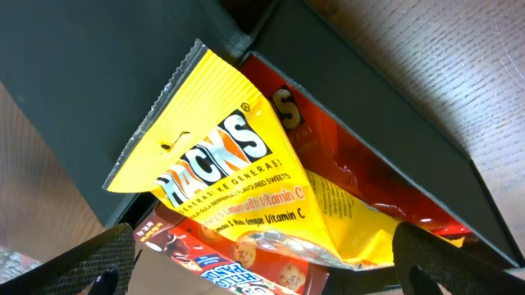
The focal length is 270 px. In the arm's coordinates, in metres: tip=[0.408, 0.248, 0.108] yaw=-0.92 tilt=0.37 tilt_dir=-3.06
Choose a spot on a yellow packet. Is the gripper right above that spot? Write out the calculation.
Yellow packet: at (239, 175)
Spot straight below the gripper: (272, 189)
Error right in the image ≈ -0.016 m
Error up in the image ≈ -0.001 m
Image right, in the arm's axes = (cos(yaw), sin(yaw)) = (cos(-0.92), sin(-0.92)) = (0.606, -0.796)
Image up, in the arm's axes = (-sin(yaw), cos(yaw)) = (0.796, 0.606)
Move = error right × image right + error up × image up = -0.016 × (0.606, -0.796) + (-0.001) × (0.796, 0.606) = (-0.010, 0.012) m
Target = tip + move = (0.408, 0.248) + (-0.010, 0.012) = (0.398, 0.260) m
Length of the move = √((-0.010)² + 0.012²) = 0.016 m
Lined up (within 0.02 m)? 0.016 < 0.02, so yes
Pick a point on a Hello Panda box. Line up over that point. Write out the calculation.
Hello Panda box: at (234, 270)
Spot straight below the gripper: (272, 189)
Error right in the image ≈ -0.024 m
Error up in the image ≈ -0.105 m
Image right, in the arm's axes = (cos(yaw), sin(yaw)) = (cos(-0.92), sin(-0.92)) = (0.606, -0.796)
Image up, in the arm's axes = (-sin(yaw), cos(yaw)) = (0.796, 0.606)
Move = error right × image right + error up × image up = -0.024 × (0.606, -0.796) + (-0.105) × (0.796, 0.606) = (-0.098, -0.045) m
Target = tip + move = (0.408, 0.248) + (-0.098, -0.045) = (0.310, 0.203) m
Length of the move = √((-0.098)² + (-0.045)²) = 0.108 m
Already lined up (within 0.02 m)? 0.108 ≥ 0.02, so no
